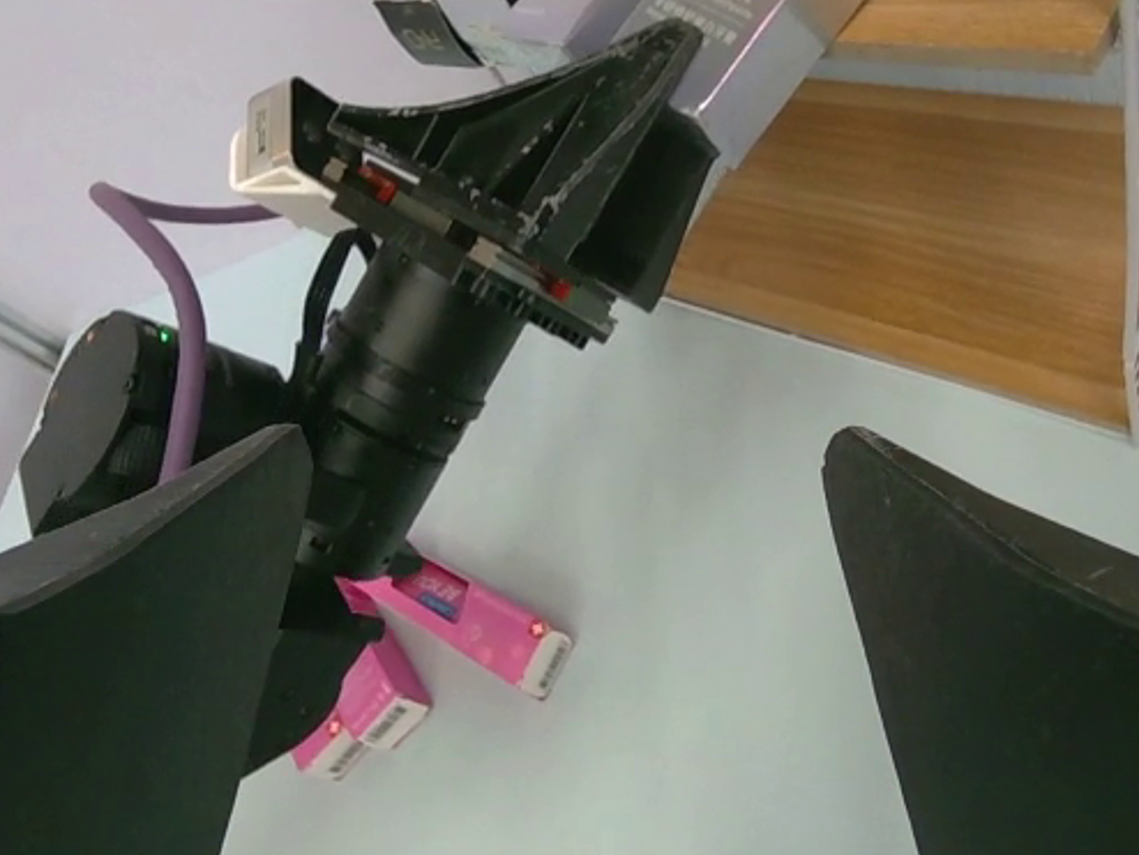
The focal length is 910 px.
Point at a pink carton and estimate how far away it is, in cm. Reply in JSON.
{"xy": [501, 634], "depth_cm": 48.8}
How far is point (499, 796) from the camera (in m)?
0.475
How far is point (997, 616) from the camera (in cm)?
8.9
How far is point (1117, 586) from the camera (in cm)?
8.0
